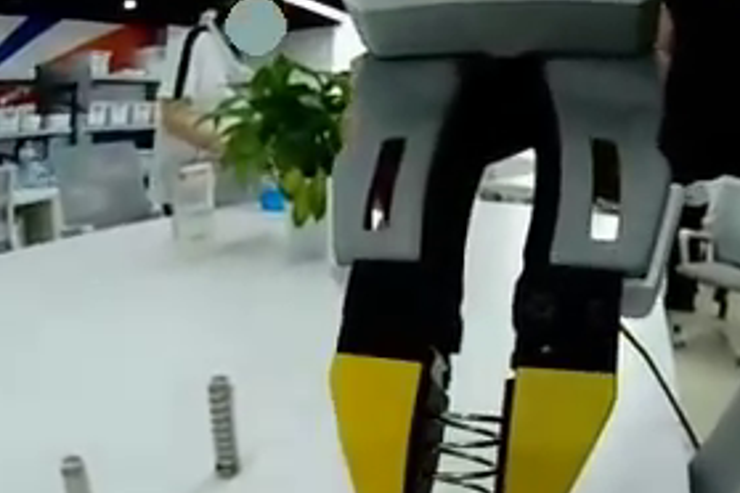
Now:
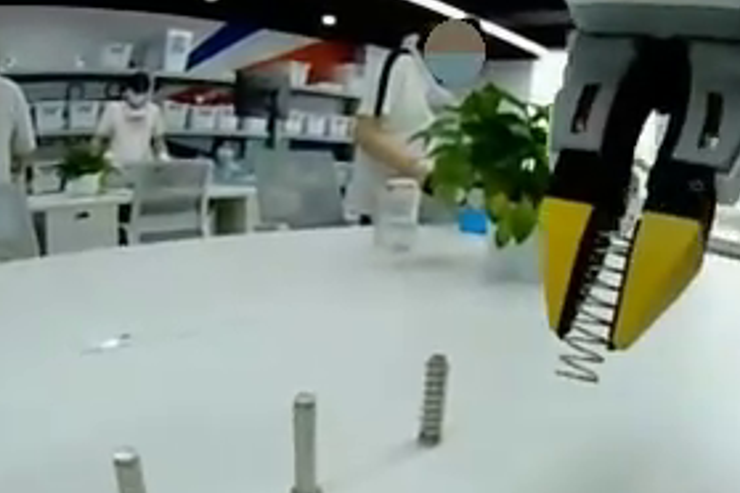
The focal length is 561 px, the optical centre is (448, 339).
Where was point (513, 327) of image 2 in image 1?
[310, 314]
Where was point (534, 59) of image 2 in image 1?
[335, 25]
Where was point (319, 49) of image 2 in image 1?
[121, 35]
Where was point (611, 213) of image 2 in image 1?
moved
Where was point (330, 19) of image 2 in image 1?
[131, 4]
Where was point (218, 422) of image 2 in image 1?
[9, 483]
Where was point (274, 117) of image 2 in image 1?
[76, 112]
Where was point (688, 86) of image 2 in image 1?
moved
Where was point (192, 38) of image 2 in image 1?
out of view
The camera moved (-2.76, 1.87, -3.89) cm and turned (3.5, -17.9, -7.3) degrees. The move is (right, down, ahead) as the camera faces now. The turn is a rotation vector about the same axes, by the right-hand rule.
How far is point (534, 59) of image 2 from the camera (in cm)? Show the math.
In image 1: (335, 25)
Lens distortion: too large to triangulate
Estimated depth: about 544.5 cm
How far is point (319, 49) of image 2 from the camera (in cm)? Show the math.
In image 1: (121, 35)
Lens distortion: too large to triangulate
Estimated depth: about 539.2 cm
